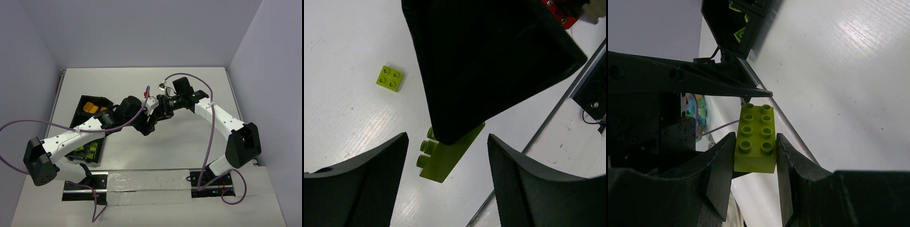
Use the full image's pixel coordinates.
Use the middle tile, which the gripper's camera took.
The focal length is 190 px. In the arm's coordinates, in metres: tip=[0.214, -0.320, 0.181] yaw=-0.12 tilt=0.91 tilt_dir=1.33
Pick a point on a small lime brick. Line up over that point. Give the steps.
Small lime brick: at (389, 78)
Going straight down, the gripper lands at: (446, 136)
Error right in the picture ≈ -0.075 m
Error up in the picture ≈ 0.077 m
Picture right, in the arm's axes = (cos(yaw), sin(yaw)) = (cos(-0.12), sin(-0.12)) = (0.993, -0.120)
Picture up, in the arm's axes = (-sin(yaw), cos(yaw)) = (0.120, 0.993)
Move = error right × picture right + error up × picture up = -0.075 × (0.993, -0.120) + 0.077 × (0.120, 0.993) = (-0.065, 0.085) m
Goal = tip + move = (0.214, -0.320) + (-0.065, 0.085) = (0.149, -0.235) m
Distance to move = √((-0.065)² + 0.085²) = 0.107 m
Already lined up (within 0.02 m)? 0.107 ≥ 0.02, so no
